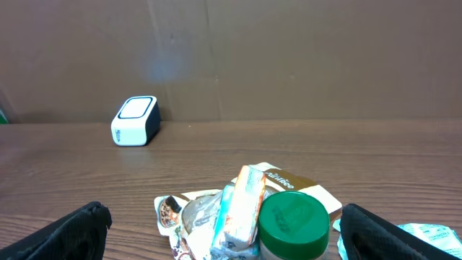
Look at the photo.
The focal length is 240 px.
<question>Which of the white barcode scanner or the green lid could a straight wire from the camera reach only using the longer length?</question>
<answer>the white barcode scanner</answer>
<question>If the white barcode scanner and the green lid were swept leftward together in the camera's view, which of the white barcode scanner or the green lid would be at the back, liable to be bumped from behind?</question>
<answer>the green lid</answer>
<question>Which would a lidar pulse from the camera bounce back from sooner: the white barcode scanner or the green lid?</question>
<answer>the green lid</answer>
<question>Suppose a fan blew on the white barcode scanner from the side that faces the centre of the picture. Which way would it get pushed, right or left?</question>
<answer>left</answer>
